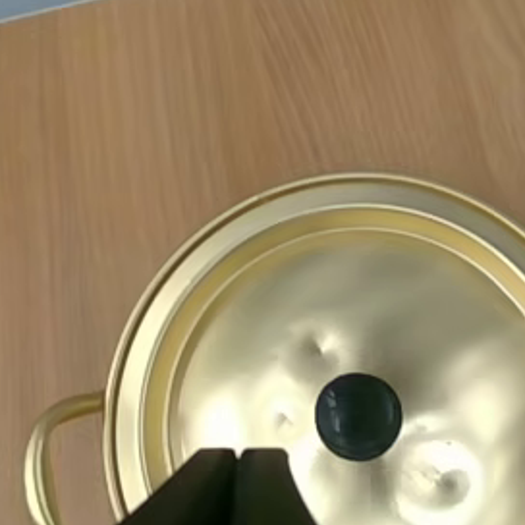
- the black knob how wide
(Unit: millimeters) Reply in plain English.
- Width-wise, the black knob comes in at 27mm.
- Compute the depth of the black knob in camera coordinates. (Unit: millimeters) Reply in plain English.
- Seen from the camera, the black knob lies at a depth of 224mm.
